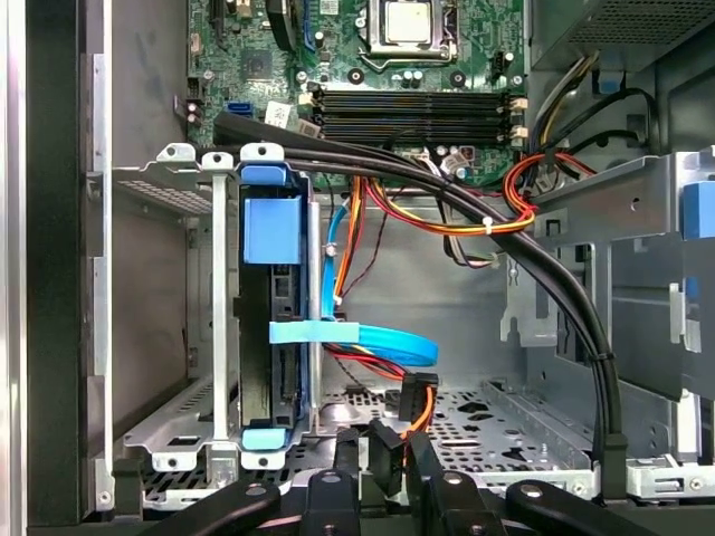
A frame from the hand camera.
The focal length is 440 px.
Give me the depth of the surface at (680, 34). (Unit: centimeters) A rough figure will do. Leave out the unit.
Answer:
29
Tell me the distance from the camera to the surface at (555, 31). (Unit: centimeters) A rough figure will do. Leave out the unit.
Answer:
30
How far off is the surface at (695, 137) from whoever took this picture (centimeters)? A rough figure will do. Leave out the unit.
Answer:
30
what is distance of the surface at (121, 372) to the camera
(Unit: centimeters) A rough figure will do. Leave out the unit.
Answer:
21
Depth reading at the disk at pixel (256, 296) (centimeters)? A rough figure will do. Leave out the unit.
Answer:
18
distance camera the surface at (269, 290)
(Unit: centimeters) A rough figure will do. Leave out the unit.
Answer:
18
